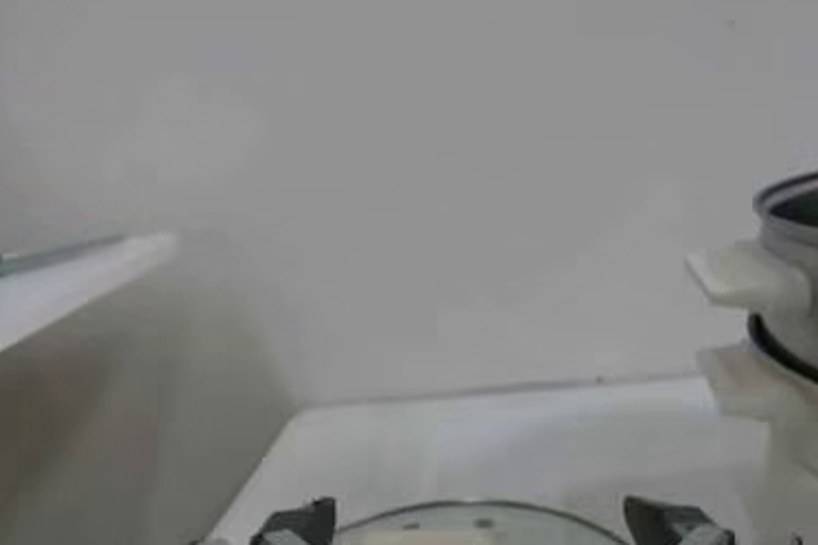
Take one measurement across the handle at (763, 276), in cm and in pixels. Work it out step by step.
Actual span: about 5.5 cm
Edge pixels: (694, 276), (805, 276)
Apparent span = 805 - 694 = 111 px
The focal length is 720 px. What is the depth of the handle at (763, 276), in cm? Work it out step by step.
Distance = focal length * actual span / apparent span = 720 * 5.5 / 111 = 35.7 cm
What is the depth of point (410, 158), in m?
0.692
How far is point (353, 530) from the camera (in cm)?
54.6
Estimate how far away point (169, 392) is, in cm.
80.5
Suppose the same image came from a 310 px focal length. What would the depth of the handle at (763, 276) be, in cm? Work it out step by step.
Distance = focal length * actual span / apparent span = 310 * 5.5 / 111 = 15.4 cm
